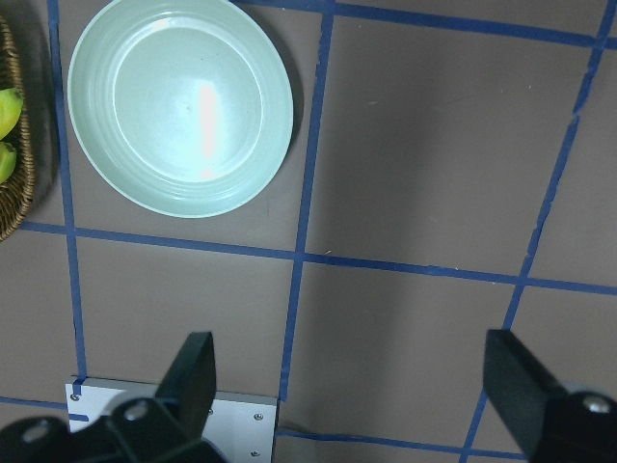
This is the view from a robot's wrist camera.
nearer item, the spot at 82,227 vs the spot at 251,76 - The spot at 251,76.
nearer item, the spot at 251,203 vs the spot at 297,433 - The spot at 251,203.
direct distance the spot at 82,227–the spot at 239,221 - 16.3 cm.
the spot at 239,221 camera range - 45.7 cm.
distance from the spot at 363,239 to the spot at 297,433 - 27.3 cm.
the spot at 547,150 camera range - 42.6 cm.
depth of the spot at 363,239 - 46.2 cm.
